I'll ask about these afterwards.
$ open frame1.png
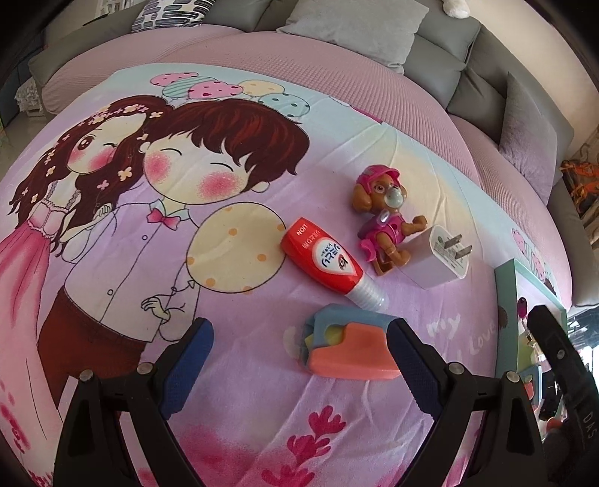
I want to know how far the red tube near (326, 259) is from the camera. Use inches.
That's 5.2 inches.

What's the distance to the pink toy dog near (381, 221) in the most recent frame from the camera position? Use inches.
Depth: 5.6 inches.

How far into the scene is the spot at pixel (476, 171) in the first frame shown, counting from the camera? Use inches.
Maybe 14.5 inches.

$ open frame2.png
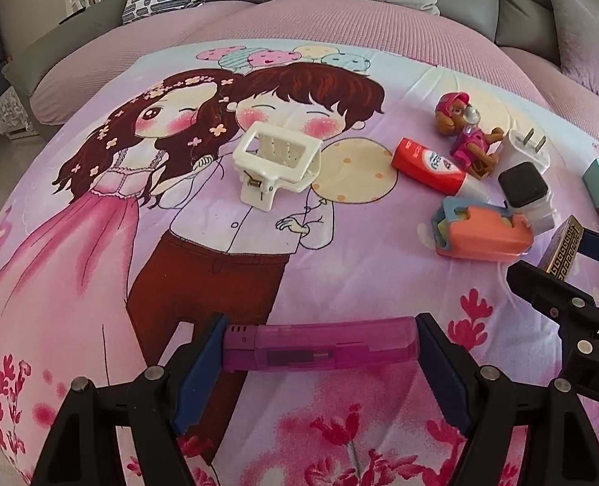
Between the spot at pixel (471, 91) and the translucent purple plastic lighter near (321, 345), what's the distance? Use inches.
Close to 13.1 inches.

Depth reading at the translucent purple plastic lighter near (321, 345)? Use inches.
Around 4.0 inches.

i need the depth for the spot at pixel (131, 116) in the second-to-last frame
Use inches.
I'd estimate 6.0 inches.

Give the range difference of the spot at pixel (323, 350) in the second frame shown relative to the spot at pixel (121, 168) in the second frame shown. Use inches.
Approximately -3.7 inches.

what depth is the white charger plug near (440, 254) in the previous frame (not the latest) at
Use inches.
Approximately 5.2 inches.

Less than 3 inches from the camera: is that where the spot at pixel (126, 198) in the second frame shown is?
no

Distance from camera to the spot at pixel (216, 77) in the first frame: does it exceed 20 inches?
no

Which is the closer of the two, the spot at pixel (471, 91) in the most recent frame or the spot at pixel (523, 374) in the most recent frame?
The spot at pixel (523, 374) in the most recent frame is nearer the lens.

